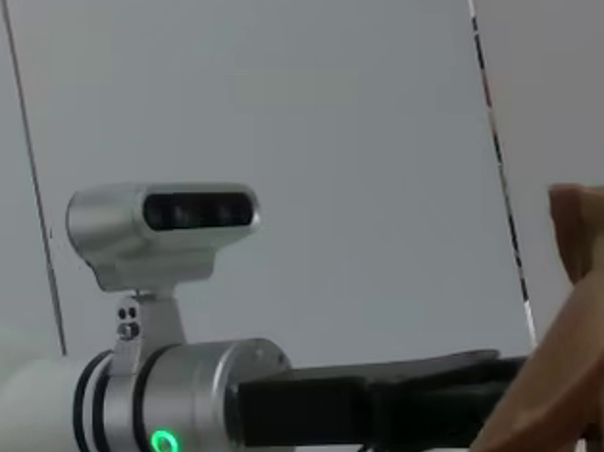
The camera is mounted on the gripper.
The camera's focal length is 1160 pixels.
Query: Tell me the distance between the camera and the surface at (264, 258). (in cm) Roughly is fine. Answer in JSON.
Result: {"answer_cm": 93}
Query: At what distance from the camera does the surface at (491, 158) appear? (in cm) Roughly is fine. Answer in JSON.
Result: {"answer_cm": 102}
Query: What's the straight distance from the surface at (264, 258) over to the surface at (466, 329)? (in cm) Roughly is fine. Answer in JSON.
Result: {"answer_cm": 20}
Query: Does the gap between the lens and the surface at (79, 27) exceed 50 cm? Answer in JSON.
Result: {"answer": true}
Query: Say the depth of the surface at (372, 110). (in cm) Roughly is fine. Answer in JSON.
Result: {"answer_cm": 97}
